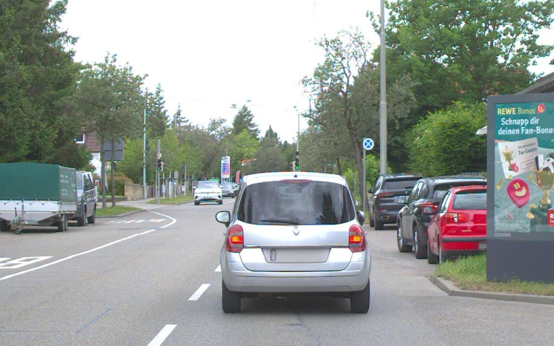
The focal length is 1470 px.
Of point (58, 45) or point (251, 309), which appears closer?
point (251, 309)

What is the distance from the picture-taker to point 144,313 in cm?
1624

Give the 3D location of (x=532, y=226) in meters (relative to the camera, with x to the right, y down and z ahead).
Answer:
(3.38, 0.71, 19.35)

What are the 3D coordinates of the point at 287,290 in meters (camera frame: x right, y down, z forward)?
(0.10, 1.22, 15.32)

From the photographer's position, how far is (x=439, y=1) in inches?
2628

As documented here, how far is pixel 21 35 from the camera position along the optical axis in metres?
63.6

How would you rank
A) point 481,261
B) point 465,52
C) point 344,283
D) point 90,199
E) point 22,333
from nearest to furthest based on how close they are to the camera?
point 22,333, point 344,283, point 481,261, point 90,199, point 465,52

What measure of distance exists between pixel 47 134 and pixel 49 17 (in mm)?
5080

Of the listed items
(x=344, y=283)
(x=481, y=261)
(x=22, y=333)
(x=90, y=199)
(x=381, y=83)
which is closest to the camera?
(x=22, y=333)

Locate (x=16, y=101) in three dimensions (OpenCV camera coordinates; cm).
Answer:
(-1088, -298, 6181)

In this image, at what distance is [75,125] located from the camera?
7656 centimetres

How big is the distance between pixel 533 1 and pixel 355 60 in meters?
11.2

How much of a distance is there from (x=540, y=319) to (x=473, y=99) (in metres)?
49.0

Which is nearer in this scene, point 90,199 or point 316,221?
point 316,221

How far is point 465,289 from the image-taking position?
19032 mm

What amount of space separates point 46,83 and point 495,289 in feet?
190

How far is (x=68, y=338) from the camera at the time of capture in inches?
543

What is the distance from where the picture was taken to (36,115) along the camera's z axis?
61.9 m

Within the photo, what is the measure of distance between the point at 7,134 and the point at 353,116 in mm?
14490

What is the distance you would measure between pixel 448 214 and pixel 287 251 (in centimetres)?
1121

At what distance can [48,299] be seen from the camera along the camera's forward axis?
18.3 m

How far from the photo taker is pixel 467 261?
21.7 meters
